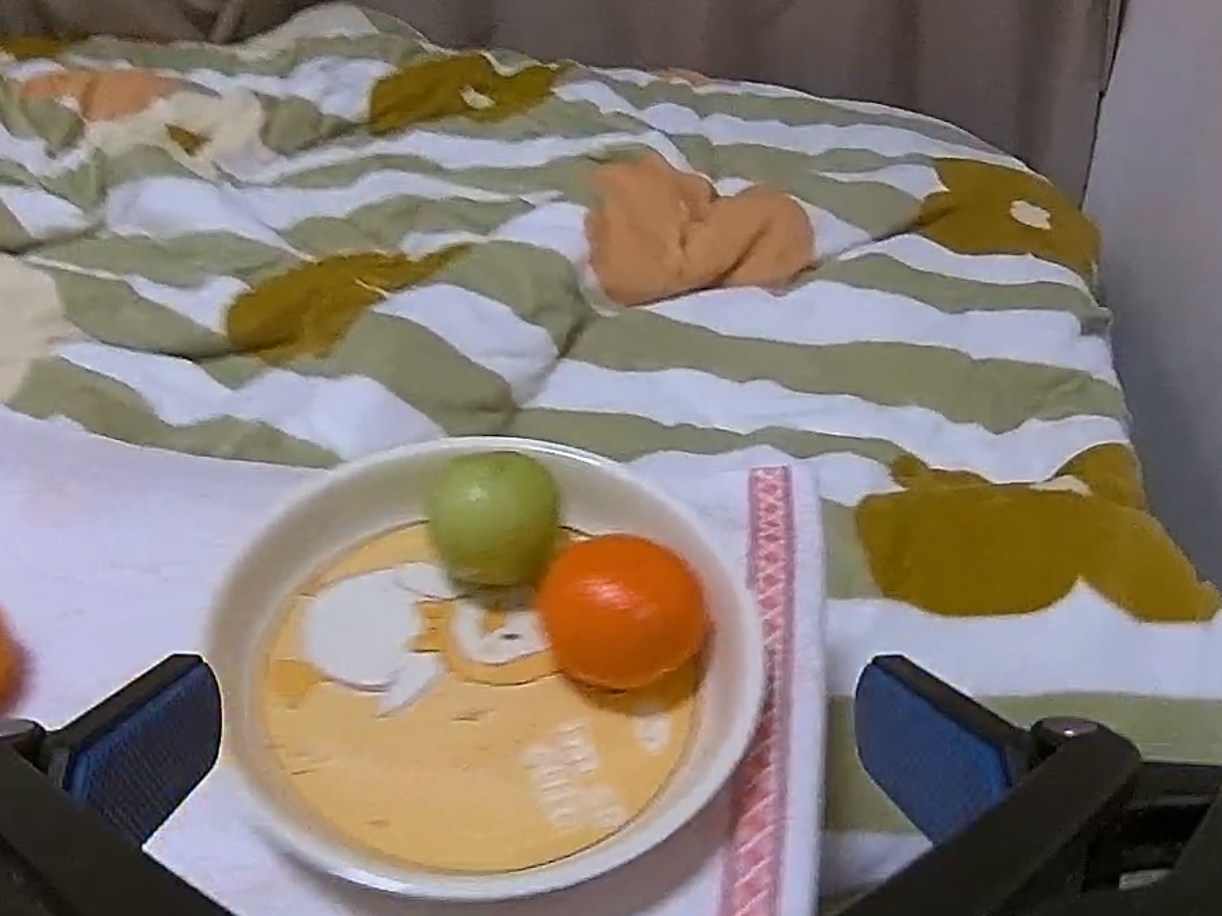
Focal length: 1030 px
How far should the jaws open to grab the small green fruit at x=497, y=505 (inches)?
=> 2.0
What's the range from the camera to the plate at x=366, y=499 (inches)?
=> 16.4
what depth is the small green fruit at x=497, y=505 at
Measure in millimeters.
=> 379
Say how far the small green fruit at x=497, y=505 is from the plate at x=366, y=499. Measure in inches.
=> 2.6
